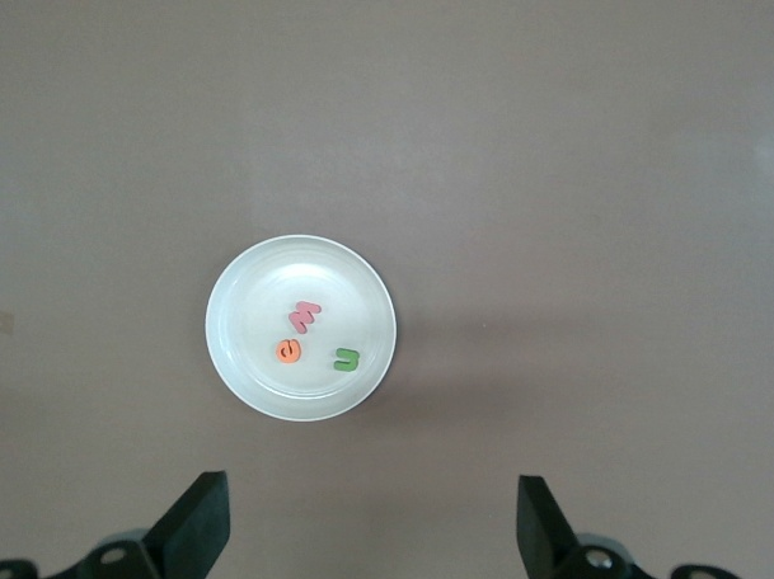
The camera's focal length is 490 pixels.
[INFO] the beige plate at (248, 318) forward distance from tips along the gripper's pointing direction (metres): 0.37
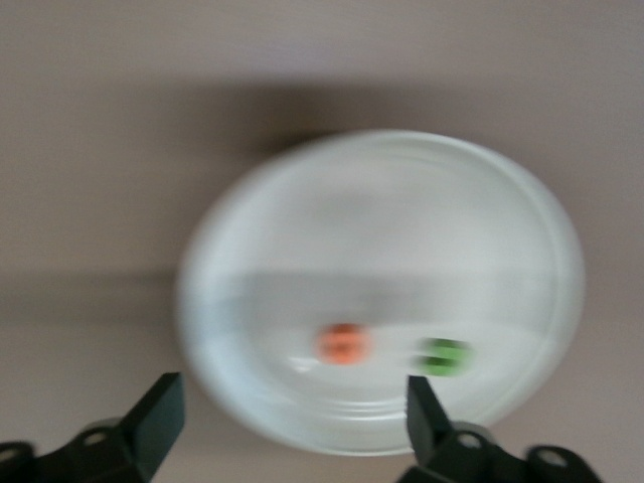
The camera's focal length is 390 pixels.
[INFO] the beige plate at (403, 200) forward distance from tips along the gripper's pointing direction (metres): 0.04
